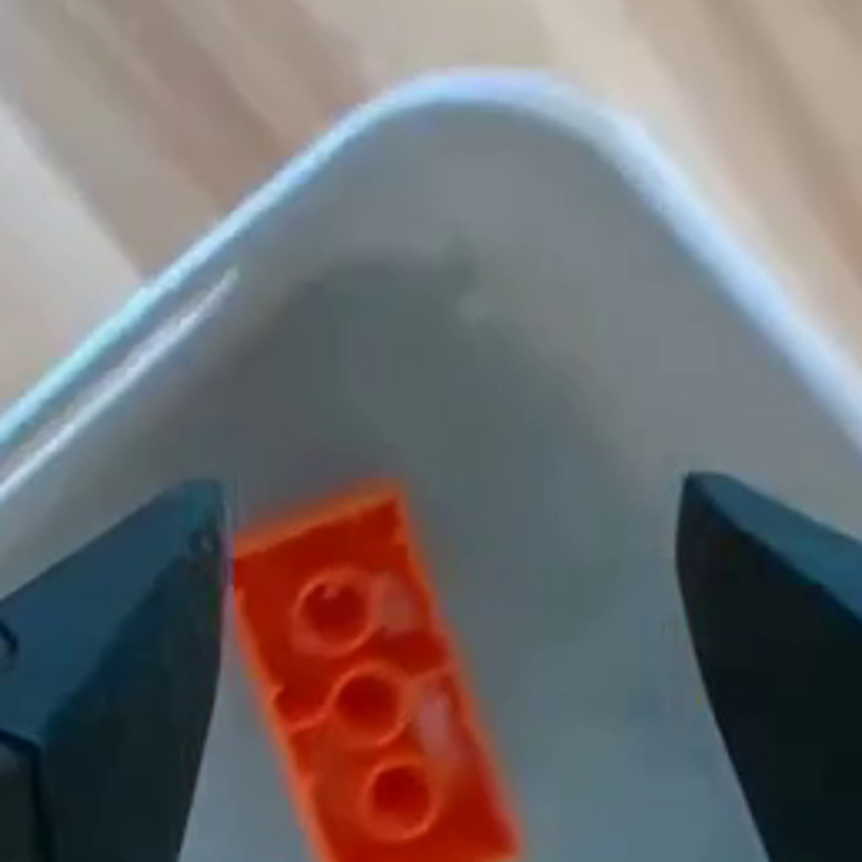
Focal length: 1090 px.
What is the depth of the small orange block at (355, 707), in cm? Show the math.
Actual size ≈ 3.2 cm
Opposite edges: (275, 735), (459, 672)
Apparent size = √((459 − 275)² + (735 − 672)²) = 194 px
Depth = focal length × actual size / apparent size = 1090 × 3.2 / 194 = 18.0 cm
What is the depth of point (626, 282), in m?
0.20
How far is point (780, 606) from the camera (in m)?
0.08
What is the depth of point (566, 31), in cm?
20.6
